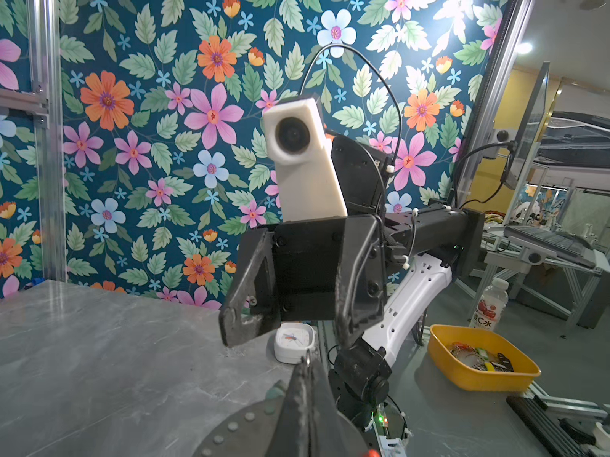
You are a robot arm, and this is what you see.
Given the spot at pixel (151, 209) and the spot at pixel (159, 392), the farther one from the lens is the spot at pixel (151, 209).
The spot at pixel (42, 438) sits 35.0 cm from the camera.
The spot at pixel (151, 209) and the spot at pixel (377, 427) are 69.8 cm apart.
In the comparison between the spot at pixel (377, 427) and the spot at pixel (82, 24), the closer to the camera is the spot at pixel (377, 427).
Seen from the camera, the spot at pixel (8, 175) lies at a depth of 56.7 cm.
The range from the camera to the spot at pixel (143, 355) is 50.9 cm.
